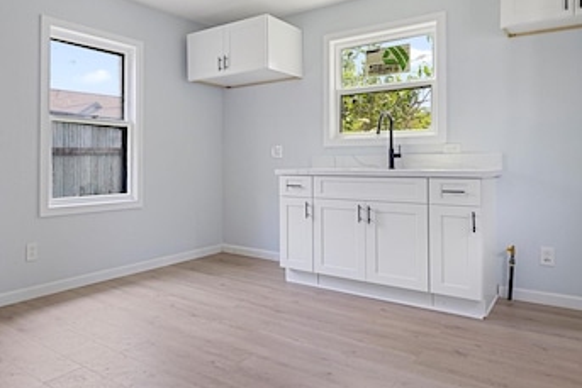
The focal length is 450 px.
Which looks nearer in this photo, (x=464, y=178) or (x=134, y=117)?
(x=464, y=178)

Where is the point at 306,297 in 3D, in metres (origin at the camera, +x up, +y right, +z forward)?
(-0.74, 0.08, 3.36)

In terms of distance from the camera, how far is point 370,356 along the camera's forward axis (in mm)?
2407

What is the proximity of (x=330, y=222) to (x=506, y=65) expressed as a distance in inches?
67.2

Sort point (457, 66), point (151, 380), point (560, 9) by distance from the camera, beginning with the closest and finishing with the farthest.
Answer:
point (151, 380) → point (560, 9) → point (457, 66)

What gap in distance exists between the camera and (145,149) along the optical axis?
3.96 meters

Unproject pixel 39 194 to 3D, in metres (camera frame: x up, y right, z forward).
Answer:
(0.00, -1.90, 3.13)

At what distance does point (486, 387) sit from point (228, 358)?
1172mm

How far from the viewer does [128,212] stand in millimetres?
3834

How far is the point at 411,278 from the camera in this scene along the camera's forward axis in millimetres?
3191

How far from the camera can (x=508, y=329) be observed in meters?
2.87

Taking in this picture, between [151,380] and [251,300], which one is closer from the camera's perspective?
[151,380]

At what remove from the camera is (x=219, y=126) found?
482 centimetres

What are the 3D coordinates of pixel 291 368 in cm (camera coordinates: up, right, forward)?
(-83, -2, 222)

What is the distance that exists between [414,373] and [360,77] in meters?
2.65

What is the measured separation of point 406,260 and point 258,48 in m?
2.16

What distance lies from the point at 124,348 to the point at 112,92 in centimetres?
235

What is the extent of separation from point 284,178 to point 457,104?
1.45m

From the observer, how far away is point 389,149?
374 centimetres

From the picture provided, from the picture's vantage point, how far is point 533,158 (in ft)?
11.1

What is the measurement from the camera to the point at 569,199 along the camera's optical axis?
3.30 metres

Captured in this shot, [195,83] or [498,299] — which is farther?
[195,83]

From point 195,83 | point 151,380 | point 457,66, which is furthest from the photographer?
point 195,83
